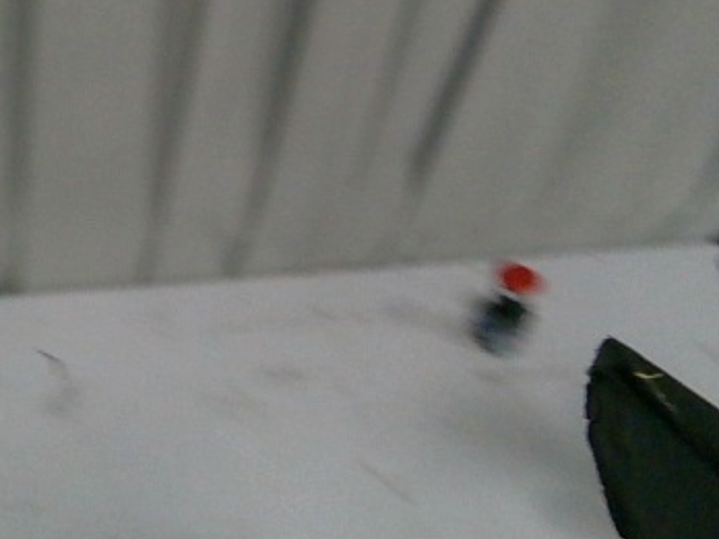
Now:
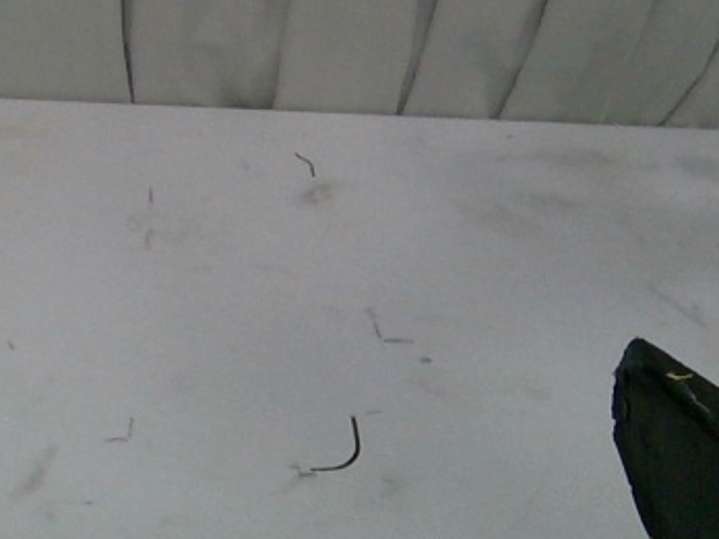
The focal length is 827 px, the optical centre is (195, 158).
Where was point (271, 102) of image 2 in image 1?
[12, 285]
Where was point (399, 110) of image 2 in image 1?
[139, 280]
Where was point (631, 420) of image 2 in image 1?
on the gripper
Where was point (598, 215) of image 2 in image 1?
[320, 385]
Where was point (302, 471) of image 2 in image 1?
out of view
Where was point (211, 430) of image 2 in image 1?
out of view
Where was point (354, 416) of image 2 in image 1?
out of view
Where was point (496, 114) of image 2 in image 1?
[230, 274]
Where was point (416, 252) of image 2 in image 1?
[160, 459]
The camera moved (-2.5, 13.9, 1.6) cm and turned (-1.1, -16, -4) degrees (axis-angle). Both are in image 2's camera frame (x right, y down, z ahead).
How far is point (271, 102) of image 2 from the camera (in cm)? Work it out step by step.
Match in image 1: (12, 285)
Lens distortion: small
With the camera's turn undone = (12, 285) rotated by (1.1, 16, 4) degrees = (238, 261)
Shift in y = 261 - 102 = 159 px
Pixels from centre = 261 - 158 = 103 px
Depth = (focal length * move down - pixels from centre * move ahead) / shift = (827 * 13.9 - 103 * 1.6) / 159 = (11495.3 - 164.8) / 159 = 11330.5 / 159 = 71.3 cm
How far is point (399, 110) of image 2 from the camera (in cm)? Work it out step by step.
Match in image 1: (139, 280)
Lens distortion: small
With the camera's turn undone = (139, 280) rotated by (1.1, 16, 4) degrees = (364, 270)
Shift in y = 270 - 110 = 160 px
Pixels from centre = 270 - 158 = 112 px
Depth = (focal length * move down - pixels from centre * move ahead) / shift = (827 * 13.9 - 112 * 1.6) / 160 = (11495.3 - 179.2) / 160 = 11316.1 / 160 = 70.7 cm
